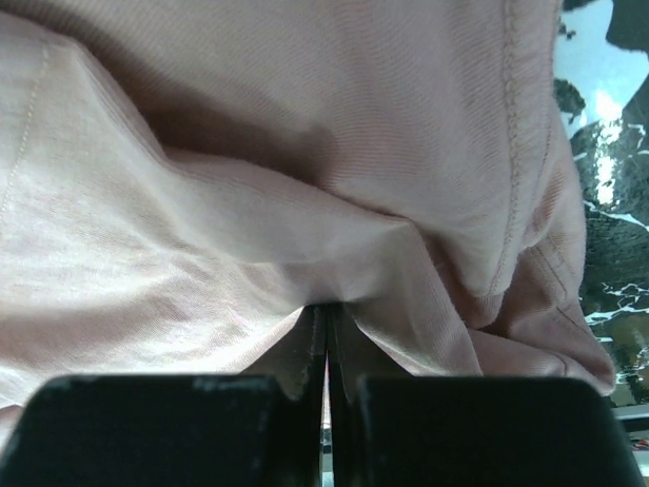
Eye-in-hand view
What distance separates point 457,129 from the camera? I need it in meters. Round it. It's about 0.09 meters away.
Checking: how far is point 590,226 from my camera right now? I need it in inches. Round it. 5 inches from the camera.
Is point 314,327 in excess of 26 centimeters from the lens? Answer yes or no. No
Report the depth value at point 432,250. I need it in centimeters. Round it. The depth is 12 centimeters.
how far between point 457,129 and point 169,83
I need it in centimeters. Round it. I'd say 6 centimeters.
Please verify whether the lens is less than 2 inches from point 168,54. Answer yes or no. No
